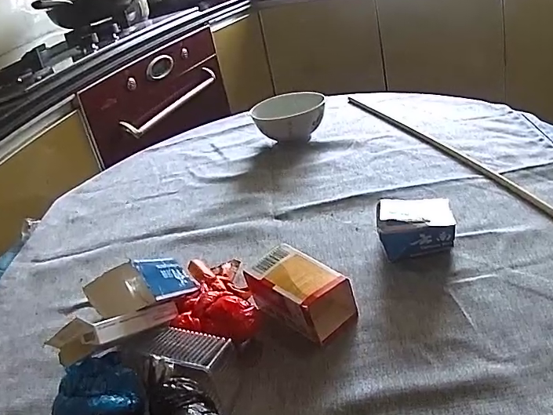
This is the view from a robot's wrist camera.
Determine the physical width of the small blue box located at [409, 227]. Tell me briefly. Probably around 2.7 inches.
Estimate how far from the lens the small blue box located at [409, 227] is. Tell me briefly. 16.7 inches from the camera.
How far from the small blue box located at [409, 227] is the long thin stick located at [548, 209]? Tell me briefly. 7.0 inches or so.
